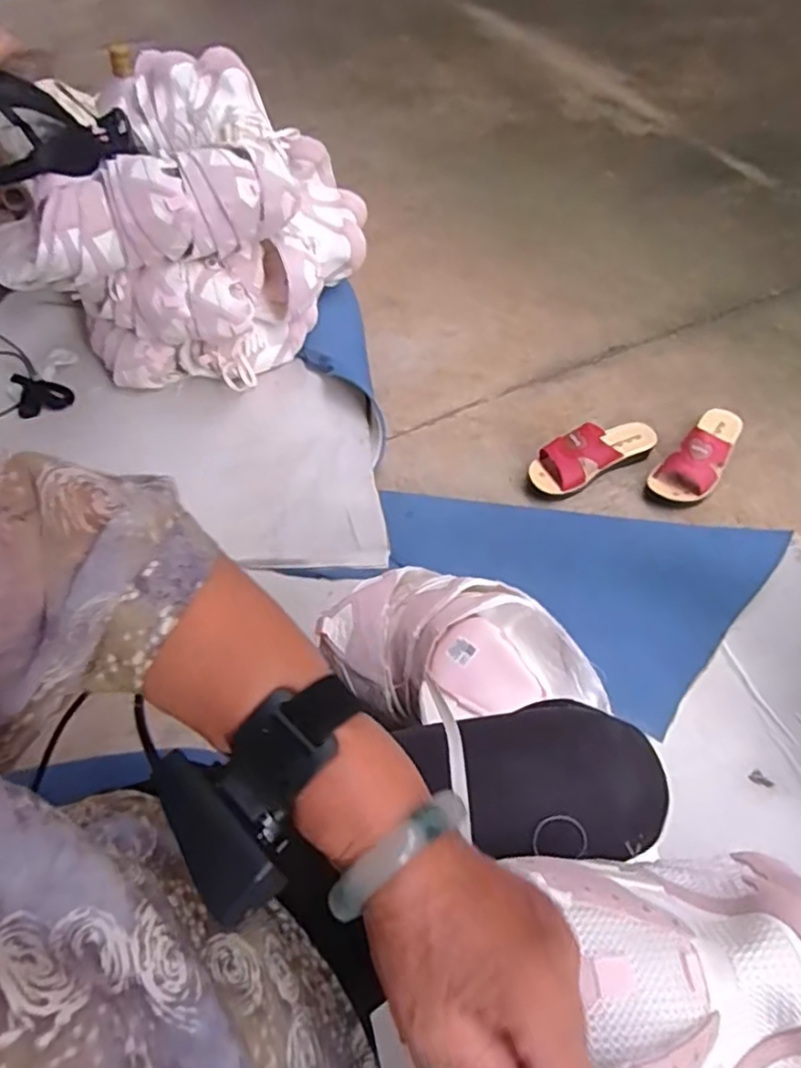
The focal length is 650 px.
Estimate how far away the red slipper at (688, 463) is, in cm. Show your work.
Edge pixels: (739, 417), (664, 502)
Physical span across the view ~ 18.1 cm
Span in the image = sqrt((739 - 664)**2 + (502 - 417)**2) = 113 px
Distance = focal length * physical span / span in the image = 650 * 18.1 / 113 = 104.1 cm
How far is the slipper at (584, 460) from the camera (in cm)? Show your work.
Edge pixels: (530, 486), (645, 424)
Physical span across the view ~ 21.2 cm
Span in the image = sqrt((645 - 530)**2 + (486 - 424)**2) = 131 px
Distance = focal length * physical span / span in the image = 650 * 21.2 / 131 = 105.2 cm
